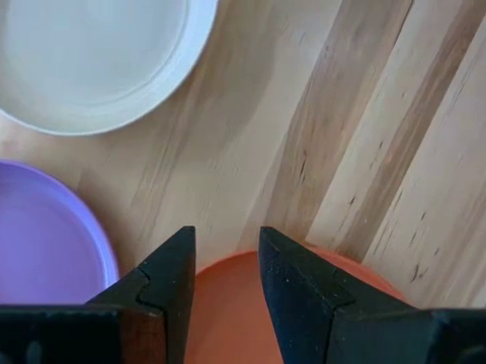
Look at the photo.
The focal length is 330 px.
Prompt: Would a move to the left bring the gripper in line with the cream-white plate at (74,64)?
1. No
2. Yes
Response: 2.

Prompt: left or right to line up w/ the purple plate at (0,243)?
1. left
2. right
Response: 1.

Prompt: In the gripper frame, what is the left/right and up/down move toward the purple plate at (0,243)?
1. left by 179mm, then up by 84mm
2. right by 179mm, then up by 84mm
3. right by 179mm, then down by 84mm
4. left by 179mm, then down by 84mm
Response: 4.

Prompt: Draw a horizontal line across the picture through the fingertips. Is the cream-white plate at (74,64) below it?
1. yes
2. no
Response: 2.

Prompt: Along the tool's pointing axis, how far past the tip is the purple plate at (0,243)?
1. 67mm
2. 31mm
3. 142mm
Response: 3.

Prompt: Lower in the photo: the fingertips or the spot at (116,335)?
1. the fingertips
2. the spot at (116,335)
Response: 2.

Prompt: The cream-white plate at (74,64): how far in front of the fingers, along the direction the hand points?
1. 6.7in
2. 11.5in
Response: 1.

